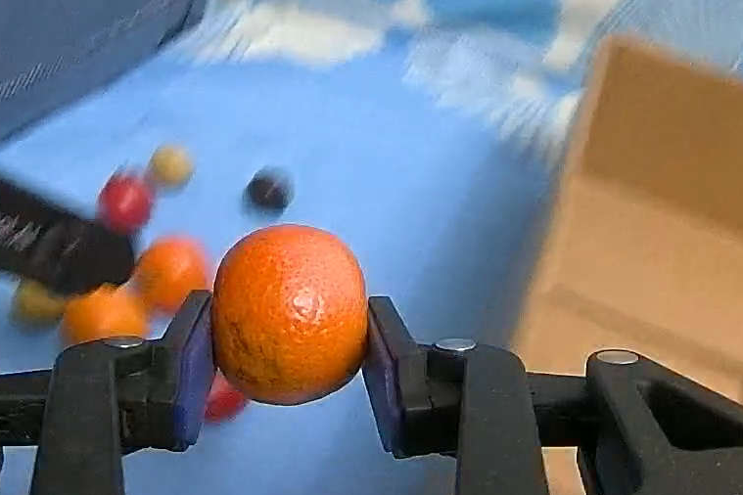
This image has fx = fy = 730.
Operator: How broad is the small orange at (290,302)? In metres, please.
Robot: 0.028 m
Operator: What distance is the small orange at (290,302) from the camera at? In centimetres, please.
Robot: 12.4 cm
